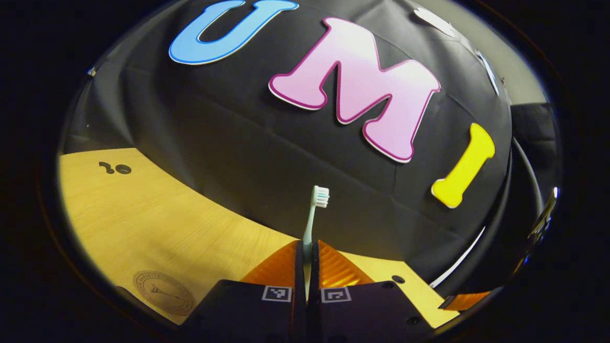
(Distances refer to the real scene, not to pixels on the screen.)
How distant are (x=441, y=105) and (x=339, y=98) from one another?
303mm

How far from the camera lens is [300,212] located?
386 millimetres

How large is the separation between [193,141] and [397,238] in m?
0.637

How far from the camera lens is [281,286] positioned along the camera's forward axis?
7.1cm

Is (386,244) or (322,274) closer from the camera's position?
(322,274)

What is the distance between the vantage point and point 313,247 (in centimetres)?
12.4

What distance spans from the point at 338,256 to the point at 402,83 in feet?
1.343

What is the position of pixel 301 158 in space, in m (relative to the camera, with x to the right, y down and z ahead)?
(-0.008, -0.030, 0.344)

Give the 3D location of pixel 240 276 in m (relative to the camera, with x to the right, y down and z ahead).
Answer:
(-0.111, 0.204, 0.220)

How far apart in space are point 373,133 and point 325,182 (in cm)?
15.9

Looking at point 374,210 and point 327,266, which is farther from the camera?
point 374,210

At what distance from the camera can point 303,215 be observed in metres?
0.390

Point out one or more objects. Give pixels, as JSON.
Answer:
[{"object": "wooden desktop", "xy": [147, 222]}, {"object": "toothbrush", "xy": [312, 215]}, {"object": "round coaster", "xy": [163, 291]}]

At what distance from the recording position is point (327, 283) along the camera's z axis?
74 millimetres

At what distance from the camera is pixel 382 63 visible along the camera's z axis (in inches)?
10.93

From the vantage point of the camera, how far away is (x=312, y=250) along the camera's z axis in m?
0.120

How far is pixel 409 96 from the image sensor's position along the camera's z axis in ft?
0.991

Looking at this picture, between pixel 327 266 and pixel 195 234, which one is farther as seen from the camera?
pixel 195 234
